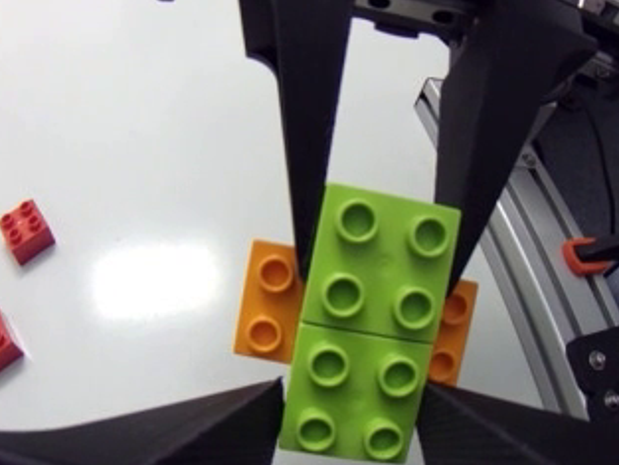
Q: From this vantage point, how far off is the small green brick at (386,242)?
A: 0.098 meters
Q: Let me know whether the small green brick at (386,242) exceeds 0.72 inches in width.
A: Yes
